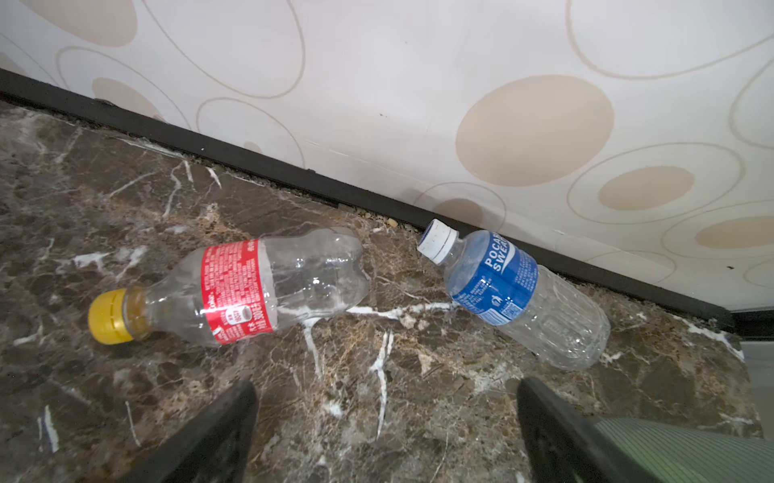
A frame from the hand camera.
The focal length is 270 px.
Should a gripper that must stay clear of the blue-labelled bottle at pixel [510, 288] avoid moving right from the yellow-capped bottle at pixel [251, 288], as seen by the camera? yes
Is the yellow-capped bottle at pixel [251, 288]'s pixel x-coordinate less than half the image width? yes
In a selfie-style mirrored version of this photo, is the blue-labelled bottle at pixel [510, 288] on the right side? no
